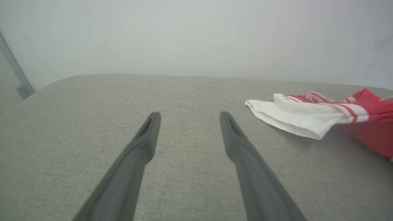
which nearer the surface at (82, 13) or the garment at (307, 113)	The garment at (307, 113).
lens-to-surface at (139, 140) distance	7.7 cm.
range the surface at (139, 140) to the surface at (122, 64)	58.9 cm.
the surface at (109, 13) compared to the surface at (122, 64), nearer	The surface at (109, 13).
the garment at (307, 113) / the surface at (196, 182) distance	19.2 cm.
